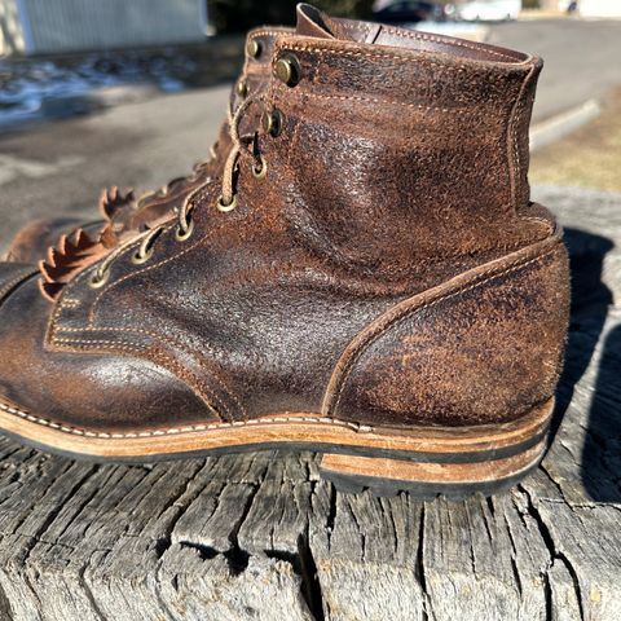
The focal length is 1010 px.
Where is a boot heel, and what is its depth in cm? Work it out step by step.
Position in the image: (444, 461)
Opposite edges: (322, 476), (545, 445)
Size in pixels = √((545 - 322)² + (476 - 445)²) = 225 px
Physical size ≈ 9.8 cm
Distance = focal length · physical size / size in pixels = 1010 · 9.8 / 225 = 44.0 cm
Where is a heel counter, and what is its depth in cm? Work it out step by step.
Position in the image: (461, 347)
Opposite edges: (329, 414), (567, 295)
Size in pixels = √((567 - 329)² + (414 - 295)²) = 266 px
Physical size ≈ 11.4 cm
Distance = focal length · physical size / size in pixels = 1010 · 11.4 / 266 = 43.3 cm
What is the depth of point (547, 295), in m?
0.431
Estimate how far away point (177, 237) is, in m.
0.453
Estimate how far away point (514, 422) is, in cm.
44.1
